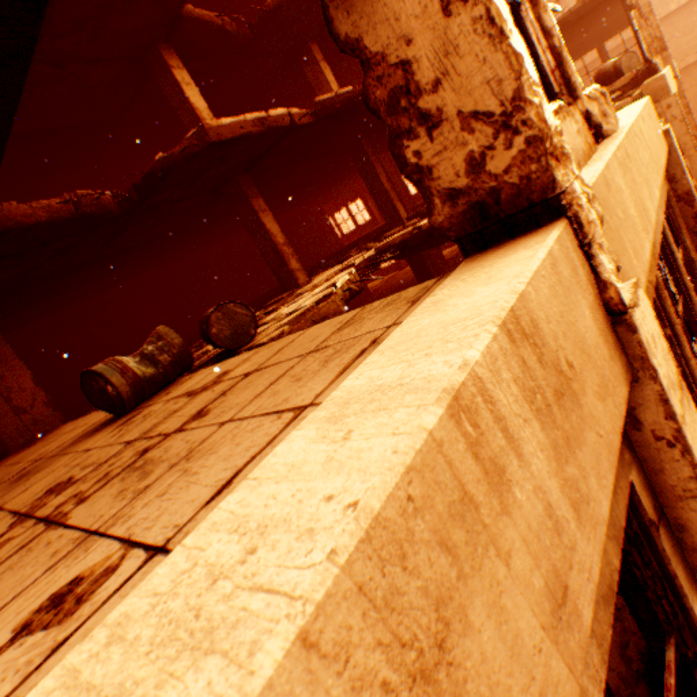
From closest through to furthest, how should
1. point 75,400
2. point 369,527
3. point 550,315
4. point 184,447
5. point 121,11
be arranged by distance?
point 369,527
point 550,315
point 184,447
point 121,11
point 75,400

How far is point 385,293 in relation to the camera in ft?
70.2

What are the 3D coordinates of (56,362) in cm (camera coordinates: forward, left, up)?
(1343, 853, -36)

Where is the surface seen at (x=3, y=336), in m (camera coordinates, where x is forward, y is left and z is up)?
(8.59, 6.44, 0.26)

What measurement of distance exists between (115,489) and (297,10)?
12218 mm

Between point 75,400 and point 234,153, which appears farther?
point 75,400

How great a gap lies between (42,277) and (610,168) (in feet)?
33.9

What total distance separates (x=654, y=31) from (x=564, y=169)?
14.8 metres

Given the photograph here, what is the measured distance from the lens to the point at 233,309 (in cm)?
495

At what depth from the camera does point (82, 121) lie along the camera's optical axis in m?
10.2

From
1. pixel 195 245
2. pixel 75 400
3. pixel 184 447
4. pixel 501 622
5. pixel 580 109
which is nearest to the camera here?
pixel 501 622

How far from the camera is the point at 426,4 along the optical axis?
1.42m

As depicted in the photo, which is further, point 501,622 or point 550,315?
point 550,315

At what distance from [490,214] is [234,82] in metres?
13.1

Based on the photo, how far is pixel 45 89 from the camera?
8.52m

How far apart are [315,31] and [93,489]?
1361 centimetres

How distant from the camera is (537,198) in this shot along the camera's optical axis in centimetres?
160

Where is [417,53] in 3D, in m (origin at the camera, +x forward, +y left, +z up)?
(1.52, -0.26, 1.10)

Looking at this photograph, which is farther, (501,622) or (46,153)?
(46,153)

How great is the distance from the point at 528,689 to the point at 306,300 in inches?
216

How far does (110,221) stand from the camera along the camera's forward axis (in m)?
8.03

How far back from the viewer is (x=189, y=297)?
54.2 ft

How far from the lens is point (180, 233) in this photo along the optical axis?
1186 cm
